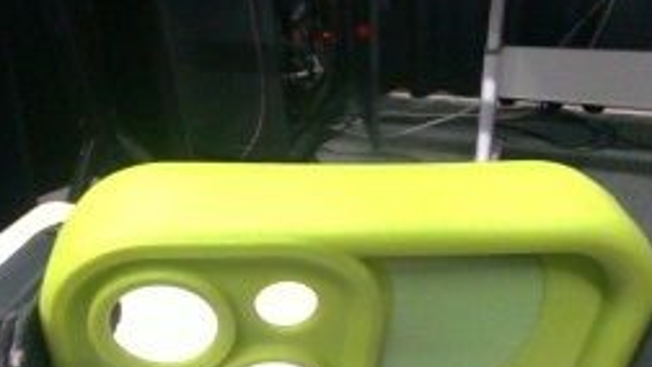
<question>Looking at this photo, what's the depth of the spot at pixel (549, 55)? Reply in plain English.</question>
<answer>From where the picture was taken, the spot at pixel (549, 55) is about 161.4 cm away.</answer>
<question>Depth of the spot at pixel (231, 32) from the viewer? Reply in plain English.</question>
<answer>From the viewpoint of this photo, the spot at pixel (231, 32) is 149.6 cm away.</answer>
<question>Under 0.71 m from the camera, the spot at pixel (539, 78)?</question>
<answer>no</answer>
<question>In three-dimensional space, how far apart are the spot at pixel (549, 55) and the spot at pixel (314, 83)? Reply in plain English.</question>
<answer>The Euclidean distance from the spot at pixel (549, 55) to the spot at pixel (314, 83) measures 73.6 cm.</answer>
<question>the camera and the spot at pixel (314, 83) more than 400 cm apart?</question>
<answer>no</answer>
